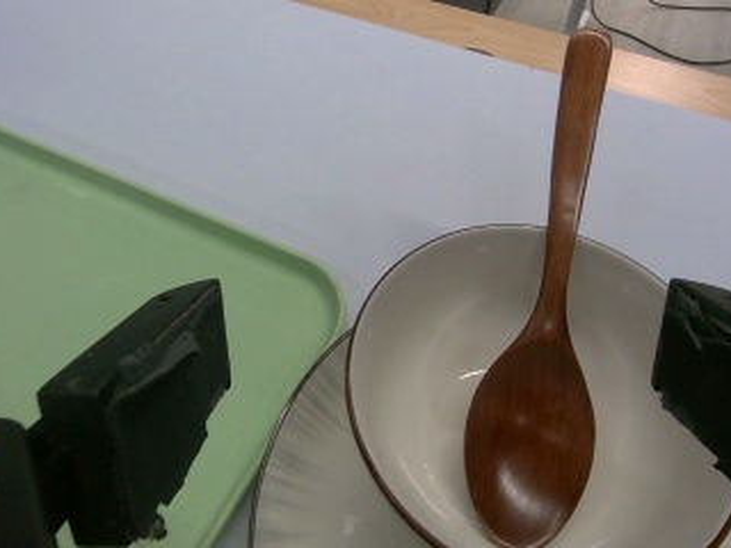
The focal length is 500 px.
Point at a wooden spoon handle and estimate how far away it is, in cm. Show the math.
Location: (590, 44)
Opposite edges: (543, 322), (592, 30)
Apparent size = sqrt((592 - 543)^2 + (322 - 30)^2) = 296 px
Physical size ≈ 11.1 cm
Distance = focal length * physical size / apparent size = 500 * 11.1 / 296 = 18.8 cm
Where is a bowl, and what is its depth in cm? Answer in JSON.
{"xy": [444, 313], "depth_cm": 18.8}
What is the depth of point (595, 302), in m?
0.18
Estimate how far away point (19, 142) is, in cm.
29.0
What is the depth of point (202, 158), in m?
0.30
